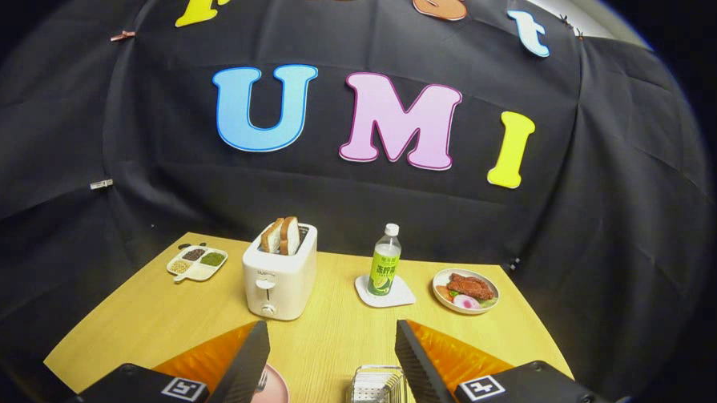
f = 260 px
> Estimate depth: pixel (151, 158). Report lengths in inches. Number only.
31.8
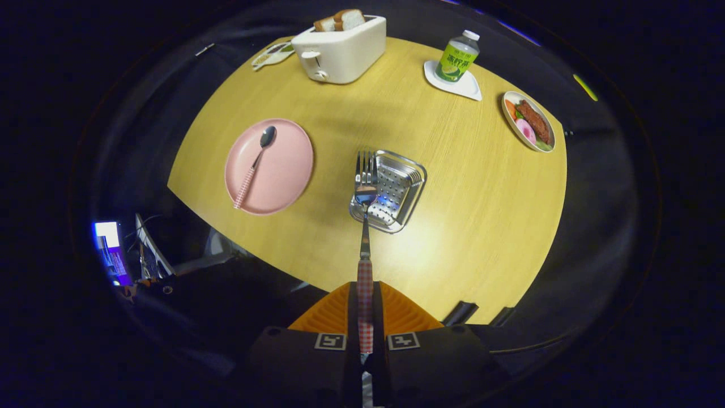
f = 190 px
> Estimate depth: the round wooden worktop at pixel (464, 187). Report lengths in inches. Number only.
12.2
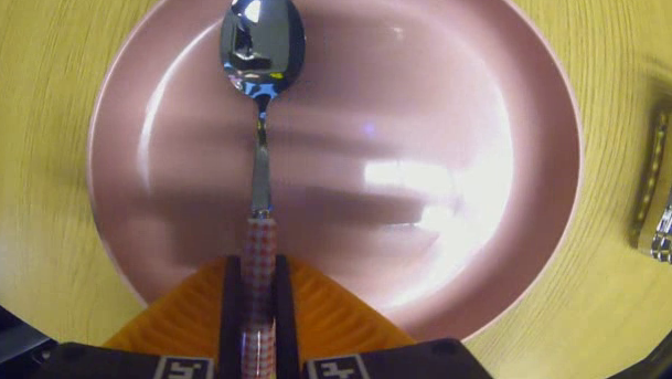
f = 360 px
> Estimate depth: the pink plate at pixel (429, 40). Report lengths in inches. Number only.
5.7
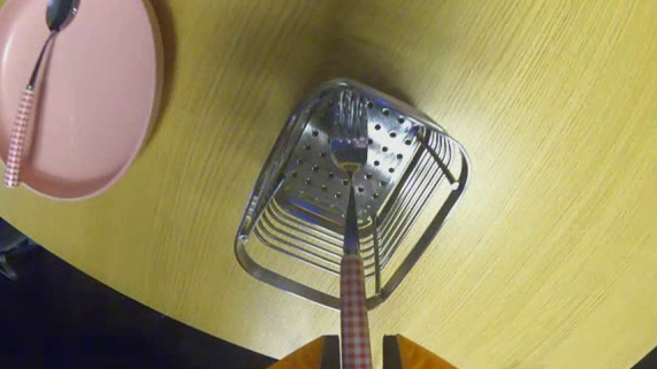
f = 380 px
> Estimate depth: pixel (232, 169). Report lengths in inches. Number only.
10.2
